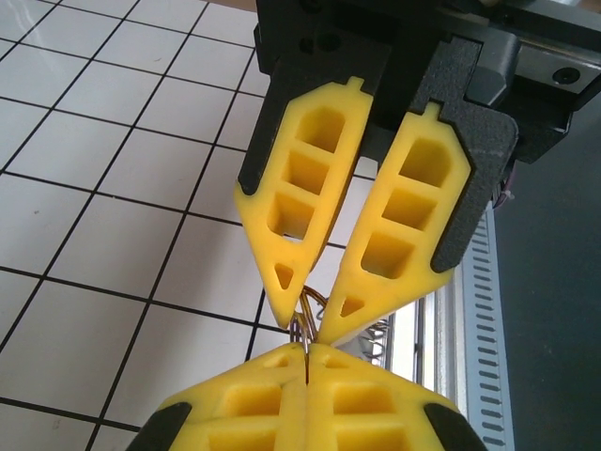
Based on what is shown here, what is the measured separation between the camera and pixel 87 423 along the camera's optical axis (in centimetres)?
28.4

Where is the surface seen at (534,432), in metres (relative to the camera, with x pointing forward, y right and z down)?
(0.318, 0.204, 0.177)

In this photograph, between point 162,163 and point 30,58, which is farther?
point 30,58

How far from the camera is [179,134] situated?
0.443 meters

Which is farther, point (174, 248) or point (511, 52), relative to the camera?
point (174, 248)

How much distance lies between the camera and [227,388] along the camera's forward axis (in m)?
0.070

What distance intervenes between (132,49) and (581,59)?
1.824 ft

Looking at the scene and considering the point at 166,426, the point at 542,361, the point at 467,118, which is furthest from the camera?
the point at 542,361

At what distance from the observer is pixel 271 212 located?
0.319ft

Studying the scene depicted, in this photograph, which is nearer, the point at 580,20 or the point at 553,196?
the point at 580,20

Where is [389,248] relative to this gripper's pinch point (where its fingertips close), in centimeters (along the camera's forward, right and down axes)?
(0.2, 2.2, -2.9)

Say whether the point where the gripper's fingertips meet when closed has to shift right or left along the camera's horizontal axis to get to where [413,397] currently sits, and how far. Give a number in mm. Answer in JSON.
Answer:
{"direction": "right", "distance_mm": 19}

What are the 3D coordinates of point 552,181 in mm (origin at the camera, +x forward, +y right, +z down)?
(476, 328, -59)

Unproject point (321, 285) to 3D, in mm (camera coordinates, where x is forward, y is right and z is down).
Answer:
(366, 23, 56)

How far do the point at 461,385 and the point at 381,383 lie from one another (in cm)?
31.1

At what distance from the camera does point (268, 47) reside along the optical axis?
0.389 ft

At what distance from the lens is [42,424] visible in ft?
0.919

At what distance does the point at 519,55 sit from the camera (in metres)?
0.100

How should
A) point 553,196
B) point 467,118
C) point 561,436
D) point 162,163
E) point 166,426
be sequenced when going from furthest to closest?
point 553,196, point 162,163, point 561,436, point 467,118, point 166,426

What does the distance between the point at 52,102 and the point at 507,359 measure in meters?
0.576

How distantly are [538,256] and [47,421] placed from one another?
1.618ft

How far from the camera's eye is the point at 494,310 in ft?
1.224

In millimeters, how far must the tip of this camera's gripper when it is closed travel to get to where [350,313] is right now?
17

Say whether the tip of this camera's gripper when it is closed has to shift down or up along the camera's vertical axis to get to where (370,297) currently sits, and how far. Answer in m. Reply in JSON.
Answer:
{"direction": "up", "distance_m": 0.017}

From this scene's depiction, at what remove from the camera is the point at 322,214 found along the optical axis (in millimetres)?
93

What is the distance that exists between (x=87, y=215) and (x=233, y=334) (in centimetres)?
19.4

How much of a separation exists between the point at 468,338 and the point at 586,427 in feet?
0.389
